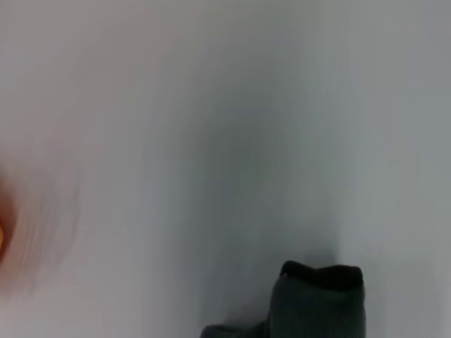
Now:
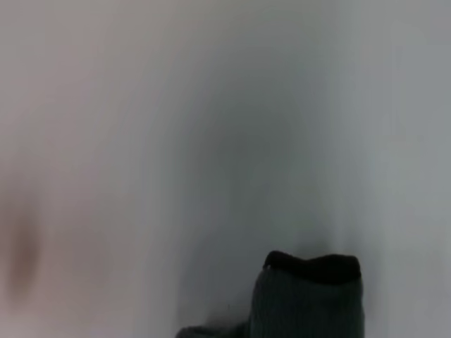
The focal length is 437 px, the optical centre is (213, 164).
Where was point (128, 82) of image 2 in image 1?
[160, 111]
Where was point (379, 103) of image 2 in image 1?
[376, 135]
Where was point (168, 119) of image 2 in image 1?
[193, 144]
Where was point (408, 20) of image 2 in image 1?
[402, 66]
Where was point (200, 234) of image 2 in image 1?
[220, 245]
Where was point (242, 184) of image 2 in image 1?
[257, 202]
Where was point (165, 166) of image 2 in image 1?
[191, 185]
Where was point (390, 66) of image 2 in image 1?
[385, 104]
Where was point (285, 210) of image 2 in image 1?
[294, 226]
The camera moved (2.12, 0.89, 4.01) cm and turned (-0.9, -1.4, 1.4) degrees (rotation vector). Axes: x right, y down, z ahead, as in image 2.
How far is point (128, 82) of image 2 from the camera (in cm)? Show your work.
In image 1: (160, 111)
Lens distortion: small
With the camera's turn undone = (160, 111) rotated by (0.9, 1.4, -1.4) degrees = (169, 105)
Parallax in x = 169 - 128 = 41 px
Pixels from centre = 169 - 213 = -44 px
Depth = (focal length * move right - pixels from centre * move ahead) / parallax = (437 * 2.12 - (-44) * 4.01) / 41 = (926.44 - (-176.44)) / 41 = 1102.88 / 41 = 26.9 cm
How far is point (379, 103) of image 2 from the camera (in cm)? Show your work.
In image 1: (376, 135)
Lens distortion: small
With the camera's turn undone = (376, 135) rotated by (0.9, 1.4, -1.4) degrees = (388, 124)
Parallax in y = 124 - 103 = 21 px
Pixels from centre = 124 - 164 = -40 px
Depth = (focal length * move down - pixels from centre * move ahead) / parallax = (437 * 0.89 - (-40) * 4.01) / 21 = (388.93 - (-160.4)) / 21 = 549.33 / 21 = 26.2 cm
